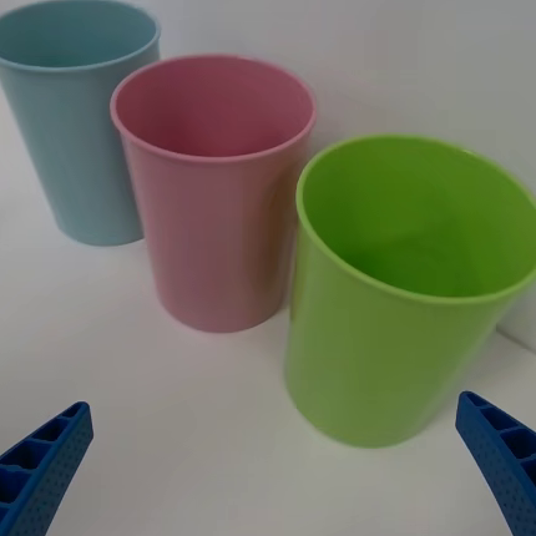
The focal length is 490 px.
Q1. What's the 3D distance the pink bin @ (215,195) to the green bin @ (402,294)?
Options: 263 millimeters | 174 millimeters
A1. 174 millimeters

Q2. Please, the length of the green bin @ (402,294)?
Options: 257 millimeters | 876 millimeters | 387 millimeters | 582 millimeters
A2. 257 millimeters

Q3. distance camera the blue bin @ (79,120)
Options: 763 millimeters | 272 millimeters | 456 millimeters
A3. 456 millimeters

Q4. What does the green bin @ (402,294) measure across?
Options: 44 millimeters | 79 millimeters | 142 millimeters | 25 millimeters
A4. 142 millimeters

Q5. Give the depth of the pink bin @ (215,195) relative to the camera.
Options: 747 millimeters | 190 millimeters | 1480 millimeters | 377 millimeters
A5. 377 millimeters

